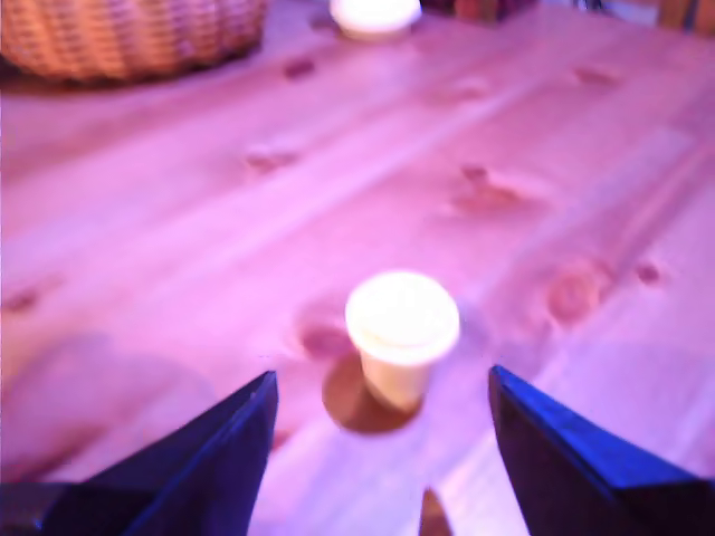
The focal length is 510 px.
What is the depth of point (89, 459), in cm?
16.9
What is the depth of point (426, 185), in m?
0.287
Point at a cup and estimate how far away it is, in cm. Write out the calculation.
Position in the image: (400, 315)
Endpoints: (346, 305), (439, 359)
Apparent span = sqrt((439 - 346)**2 + (359 - 305)**2) = 108 px
True span ~ 3.4 cm
Depth = focal length * true span / apparent span = 510 * 3.4 / 108 = 16.1 cm
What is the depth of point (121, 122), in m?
0.343
